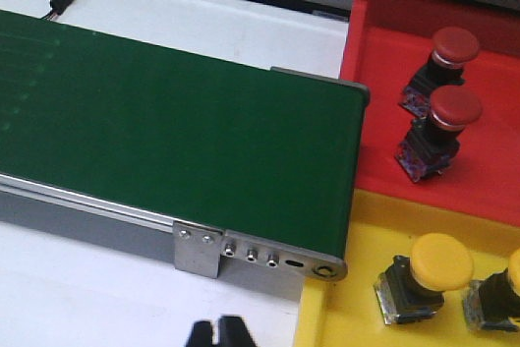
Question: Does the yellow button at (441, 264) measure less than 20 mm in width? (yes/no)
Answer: no

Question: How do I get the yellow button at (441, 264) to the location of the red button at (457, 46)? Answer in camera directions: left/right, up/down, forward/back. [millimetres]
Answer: 60 mm right, then 168 mm up, then 102 mm forward

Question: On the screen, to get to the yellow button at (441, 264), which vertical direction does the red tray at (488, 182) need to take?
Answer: down

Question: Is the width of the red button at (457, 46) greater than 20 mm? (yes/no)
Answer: yes

